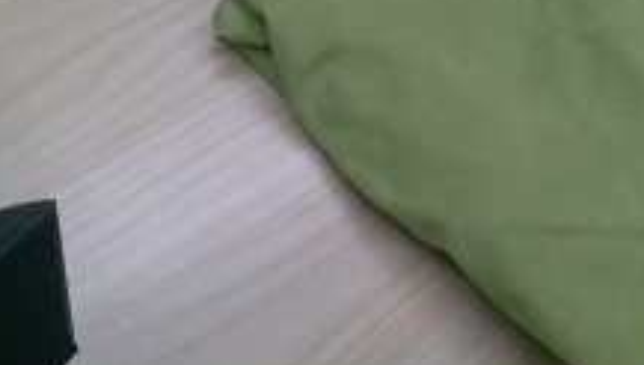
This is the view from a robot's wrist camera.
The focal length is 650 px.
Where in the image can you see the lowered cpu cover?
No lowered cpu cover in this image.

For the log: distance between the point at <580, 173> and the point at <598, 45>, in cm? Just the number.
5.5

Give me the depth of the cloth near <559, 120>. Answer in cm. Just the number.
23.1

